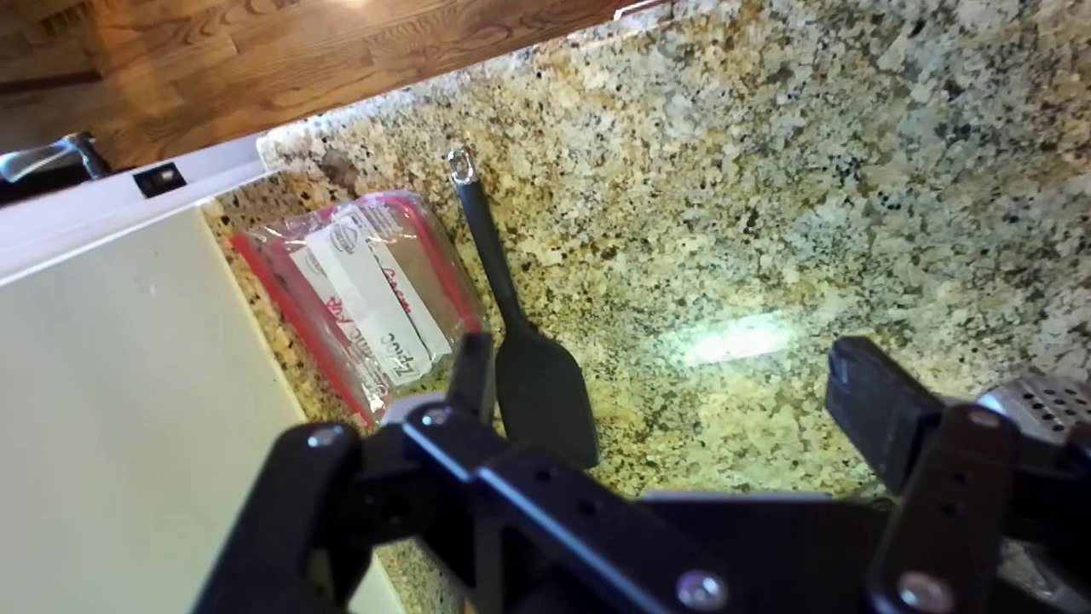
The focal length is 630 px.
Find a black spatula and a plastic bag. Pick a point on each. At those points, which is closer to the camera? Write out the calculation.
Black spatula: pixel (543, 402), depth ≈ 64.7 cm
Plastic bag: pixel (354, 263), depth ≈ 54.6 cm
Compare the depths: 54.6 < 64.7
Answer: plastic bag
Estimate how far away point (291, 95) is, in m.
1.708
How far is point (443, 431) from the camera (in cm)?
11.1
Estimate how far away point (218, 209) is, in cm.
53.1
